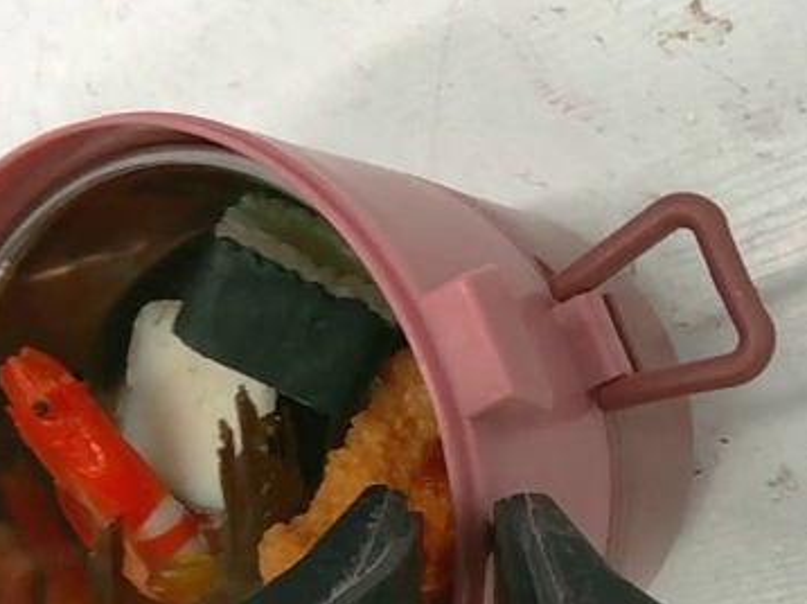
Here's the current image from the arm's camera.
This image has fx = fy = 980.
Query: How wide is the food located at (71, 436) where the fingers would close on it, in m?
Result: 0.016 meters
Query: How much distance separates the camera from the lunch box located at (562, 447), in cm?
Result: 17.7 centimeters
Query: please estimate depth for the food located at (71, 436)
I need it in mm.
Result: 199 millimeters
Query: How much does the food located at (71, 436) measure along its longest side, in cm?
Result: 6.3 centimeters
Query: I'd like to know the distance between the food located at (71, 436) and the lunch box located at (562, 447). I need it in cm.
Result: 10.0 centimeters
